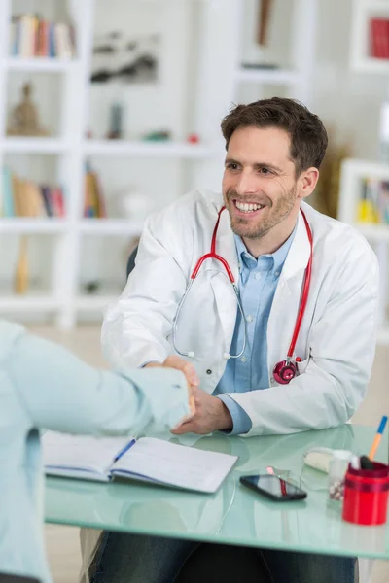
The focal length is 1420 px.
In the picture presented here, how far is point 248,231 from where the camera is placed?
355 centimetres

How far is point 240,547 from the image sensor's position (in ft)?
9.86

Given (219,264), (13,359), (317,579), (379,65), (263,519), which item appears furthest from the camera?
(379,65)

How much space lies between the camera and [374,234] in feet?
27.8

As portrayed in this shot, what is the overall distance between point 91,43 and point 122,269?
1.52 metres

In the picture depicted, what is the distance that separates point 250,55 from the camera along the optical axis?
9.82 meters

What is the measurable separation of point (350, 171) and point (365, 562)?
557 centimetres

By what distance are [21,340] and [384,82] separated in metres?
7.29

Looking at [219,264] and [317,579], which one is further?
[219,264]

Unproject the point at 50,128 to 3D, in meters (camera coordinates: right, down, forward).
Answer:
(-0.92, -1.04, 9.11)

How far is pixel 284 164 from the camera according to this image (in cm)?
357

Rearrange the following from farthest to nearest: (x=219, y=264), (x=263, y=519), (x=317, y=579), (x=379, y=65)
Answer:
1. (x=379, y=65)
2. (x=219, y=264)
3. (x=317, y=579)
4. (x=263, y=519)

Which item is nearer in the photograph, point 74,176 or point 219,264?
point 219,264

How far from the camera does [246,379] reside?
3.48 m

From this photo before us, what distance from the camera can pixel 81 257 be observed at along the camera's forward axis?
9.49 metres

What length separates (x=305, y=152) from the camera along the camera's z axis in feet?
11.8

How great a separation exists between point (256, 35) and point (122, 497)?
7.49m

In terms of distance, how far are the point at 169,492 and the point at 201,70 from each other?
6939mm

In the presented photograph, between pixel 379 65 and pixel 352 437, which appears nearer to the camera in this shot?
pixel 352 437

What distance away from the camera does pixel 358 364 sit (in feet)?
11.0

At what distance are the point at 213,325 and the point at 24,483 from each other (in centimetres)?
157

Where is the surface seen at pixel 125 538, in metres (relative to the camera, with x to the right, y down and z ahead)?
(-0.14, 0.49, 2.84)

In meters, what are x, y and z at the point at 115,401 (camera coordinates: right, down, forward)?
(-0.11, 0.16, 2.06)
